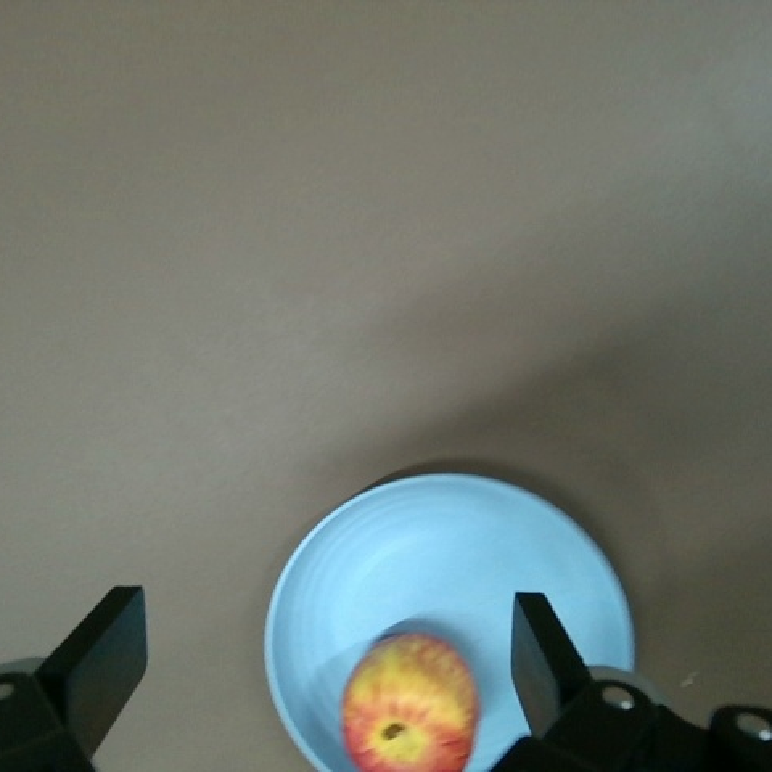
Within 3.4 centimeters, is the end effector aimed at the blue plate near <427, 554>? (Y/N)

N

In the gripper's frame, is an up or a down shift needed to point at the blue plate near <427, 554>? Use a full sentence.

In gripper coordinates, pointing straight at the blue plate near <427, 554> requires the gripper to move down.

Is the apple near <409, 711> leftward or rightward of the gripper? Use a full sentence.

The side of the gripper that the apple near <409, 711> is on is the right.

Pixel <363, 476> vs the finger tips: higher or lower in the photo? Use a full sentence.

Pixel <363, 476> is higher in the photo.

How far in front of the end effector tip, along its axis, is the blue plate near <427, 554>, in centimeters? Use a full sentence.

The fingertips would come level with the blue plate near <427, 554> after a forward move of 19.1 centimeters.

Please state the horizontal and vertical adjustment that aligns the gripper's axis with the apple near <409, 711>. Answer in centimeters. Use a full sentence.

To center the apple near <409, 711> on the tool axis, the gripper moves 2.9 centimeters right and 10.7 centimeters down.

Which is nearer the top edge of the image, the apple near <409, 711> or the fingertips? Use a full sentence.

The fingertips are closer to the top edge than the apple near <409, 711>.

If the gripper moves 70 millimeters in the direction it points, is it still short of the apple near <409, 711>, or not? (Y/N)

Y

